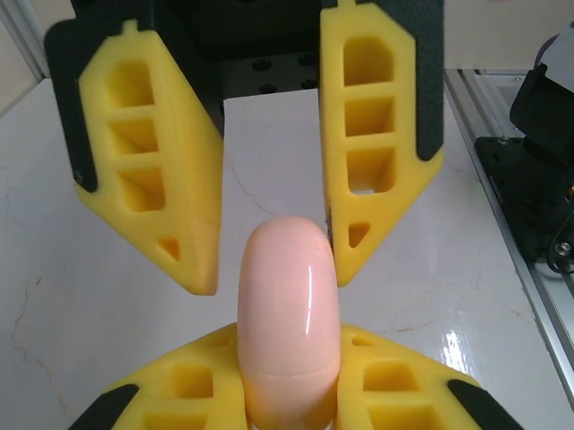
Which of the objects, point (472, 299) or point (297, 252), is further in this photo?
point (472, 299)

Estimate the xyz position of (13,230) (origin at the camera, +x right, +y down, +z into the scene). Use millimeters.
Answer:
(-313, 20, 398)

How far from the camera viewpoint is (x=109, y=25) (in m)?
0.076

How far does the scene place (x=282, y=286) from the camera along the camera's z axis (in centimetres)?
6.5

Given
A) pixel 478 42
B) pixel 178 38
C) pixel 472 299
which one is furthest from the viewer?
pixel 478 42

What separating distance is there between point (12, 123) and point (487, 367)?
0.702 meters

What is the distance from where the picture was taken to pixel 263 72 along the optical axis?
123 mm

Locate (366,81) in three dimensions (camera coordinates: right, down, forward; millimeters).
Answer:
(19, -32, 86)

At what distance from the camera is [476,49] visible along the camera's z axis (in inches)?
23.68

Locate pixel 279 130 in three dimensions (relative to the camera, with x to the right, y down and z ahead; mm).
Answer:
(-12, -120, 514)

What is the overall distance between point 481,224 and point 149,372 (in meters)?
0.402

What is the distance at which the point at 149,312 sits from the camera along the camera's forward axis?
12.91 inches

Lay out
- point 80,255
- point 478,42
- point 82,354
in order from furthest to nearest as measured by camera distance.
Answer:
point 478,42 → point 80,255 → point 82,354

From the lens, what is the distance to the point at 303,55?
117 millimetres

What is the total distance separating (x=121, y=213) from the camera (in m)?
0.082

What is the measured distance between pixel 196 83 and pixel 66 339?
31.0 centimetres

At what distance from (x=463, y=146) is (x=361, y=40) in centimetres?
46.7

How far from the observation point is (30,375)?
292mm

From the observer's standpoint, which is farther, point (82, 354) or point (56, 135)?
point (56, 135)

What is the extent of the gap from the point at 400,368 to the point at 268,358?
2.7 cm

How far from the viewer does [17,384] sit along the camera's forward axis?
11.32 inches

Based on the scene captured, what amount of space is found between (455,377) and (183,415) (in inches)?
1.84

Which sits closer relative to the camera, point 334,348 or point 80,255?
point 334,348
